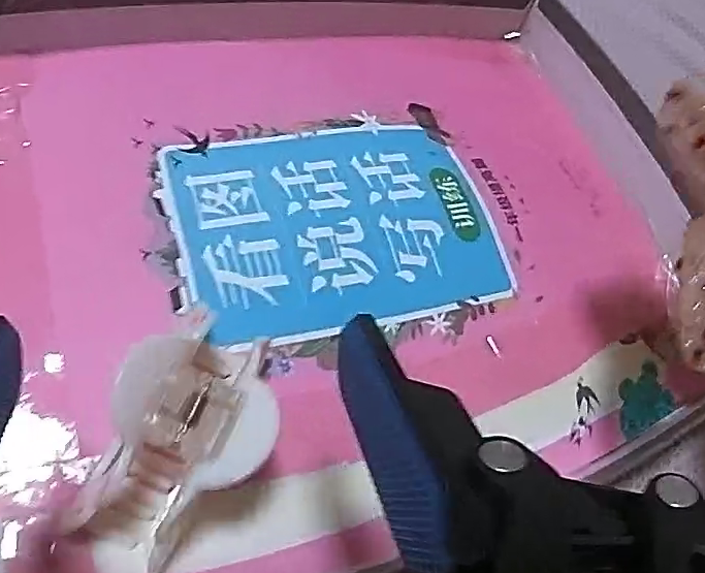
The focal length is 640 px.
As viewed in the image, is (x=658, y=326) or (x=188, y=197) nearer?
(x=188, y=197)

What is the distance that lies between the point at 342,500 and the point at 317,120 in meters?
0.15

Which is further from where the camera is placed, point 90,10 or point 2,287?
point 90,10

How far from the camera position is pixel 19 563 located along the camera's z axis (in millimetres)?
141

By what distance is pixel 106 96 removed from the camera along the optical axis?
227 mm

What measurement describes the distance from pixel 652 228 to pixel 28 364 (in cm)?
27.1

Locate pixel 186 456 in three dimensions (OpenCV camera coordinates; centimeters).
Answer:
(-3.6, 4.0, 14.1)

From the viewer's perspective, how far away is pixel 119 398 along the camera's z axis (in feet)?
0.45

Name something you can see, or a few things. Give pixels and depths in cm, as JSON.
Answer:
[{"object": "pink book", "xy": [72, 177], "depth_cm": 20.5}]

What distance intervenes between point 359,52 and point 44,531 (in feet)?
0.80

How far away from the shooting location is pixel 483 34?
12.80 inches

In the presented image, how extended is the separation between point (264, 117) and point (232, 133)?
17mm

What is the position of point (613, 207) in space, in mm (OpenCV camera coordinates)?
(128, -32, 288)

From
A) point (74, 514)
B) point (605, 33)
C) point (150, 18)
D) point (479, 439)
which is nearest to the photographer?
point (479, 439)

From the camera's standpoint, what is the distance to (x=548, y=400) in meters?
0.22

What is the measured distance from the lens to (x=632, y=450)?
0.707 ft

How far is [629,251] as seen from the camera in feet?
0.91

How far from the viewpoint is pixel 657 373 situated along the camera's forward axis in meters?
0.25
